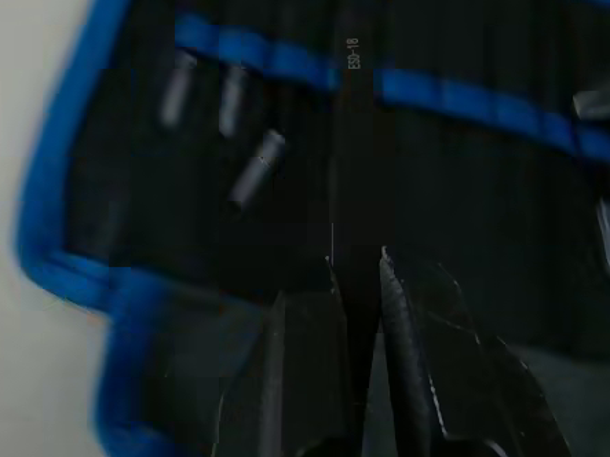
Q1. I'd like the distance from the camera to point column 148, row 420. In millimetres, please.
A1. About 127 mm.

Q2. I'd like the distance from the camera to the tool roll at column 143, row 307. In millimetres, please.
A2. About 134 mm.

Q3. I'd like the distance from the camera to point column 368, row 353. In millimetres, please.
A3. About 84 mm.

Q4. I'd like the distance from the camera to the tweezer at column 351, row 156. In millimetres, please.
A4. About 105 mm.

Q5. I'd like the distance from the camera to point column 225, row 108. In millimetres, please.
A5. About 161 mm.

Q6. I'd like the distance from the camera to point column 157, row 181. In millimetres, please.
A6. About 148 mm.

